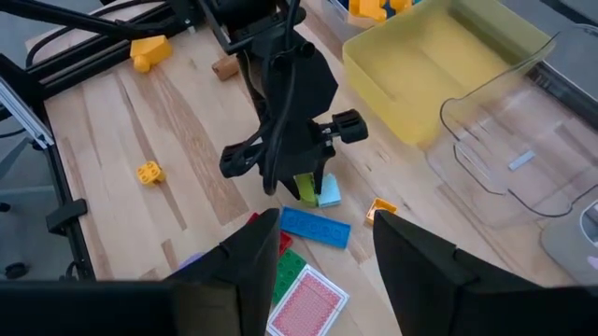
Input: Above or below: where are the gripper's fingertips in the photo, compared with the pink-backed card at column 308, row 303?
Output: The gripper's fingertips appear above the pink-backed card at column 308, row 303 in the photo.
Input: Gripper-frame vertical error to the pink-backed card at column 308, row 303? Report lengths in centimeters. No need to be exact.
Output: Shift 23 centimeters down.
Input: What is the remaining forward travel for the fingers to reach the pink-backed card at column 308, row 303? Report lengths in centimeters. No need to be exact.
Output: 19 centimeters along the approach axis.
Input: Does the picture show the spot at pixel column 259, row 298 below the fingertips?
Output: Yes.
